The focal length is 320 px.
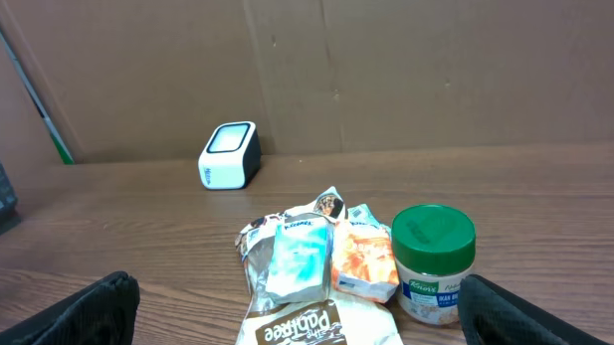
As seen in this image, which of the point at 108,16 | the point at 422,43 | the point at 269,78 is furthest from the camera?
the point at 108,16

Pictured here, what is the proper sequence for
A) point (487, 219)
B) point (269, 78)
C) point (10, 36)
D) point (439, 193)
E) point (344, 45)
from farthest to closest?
point (10, 36), point (269, 78), point (344, 45), point (439, 193), point (487, 219)

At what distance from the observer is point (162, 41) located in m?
0.660

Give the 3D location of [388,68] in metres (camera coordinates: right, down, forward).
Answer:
(0.139, -0.178, 0.549)

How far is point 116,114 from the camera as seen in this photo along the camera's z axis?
31.61 inches

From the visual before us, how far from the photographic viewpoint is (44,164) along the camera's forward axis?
37.66 inches

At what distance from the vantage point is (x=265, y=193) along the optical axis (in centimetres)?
54.8

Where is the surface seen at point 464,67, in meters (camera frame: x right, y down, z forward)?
(0.251, -0.168, 0.513)

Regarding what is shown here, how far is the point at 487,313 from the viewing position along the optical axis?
82mm

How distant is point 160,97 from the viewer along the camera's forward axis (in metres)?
0.733

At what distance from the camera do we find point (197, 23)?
61.7cm

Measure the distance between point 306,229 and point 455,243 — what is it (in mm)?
124

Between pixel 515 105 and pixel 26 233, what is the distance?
871 mm

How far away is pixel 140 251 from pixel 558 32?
26.41 inches

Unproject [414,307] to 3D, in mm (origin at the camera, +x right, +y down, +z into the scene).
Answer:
(90, 113, 270)

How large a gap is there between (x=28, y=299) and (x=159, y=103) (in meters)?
0.467

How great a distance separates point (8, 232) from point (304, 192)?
0.558 metres

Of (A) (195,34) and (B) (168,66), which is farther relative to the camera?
(B) (168,66)

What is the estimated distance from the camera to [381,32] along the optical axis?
526 mm

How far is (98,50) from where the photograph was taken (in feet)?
2.378

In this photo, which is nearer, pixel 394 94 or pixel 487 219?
pixel 487 219

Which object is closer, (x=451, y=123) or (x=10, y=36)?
(x=451, y=123)

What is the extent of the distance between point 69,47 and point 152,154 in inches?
12.12
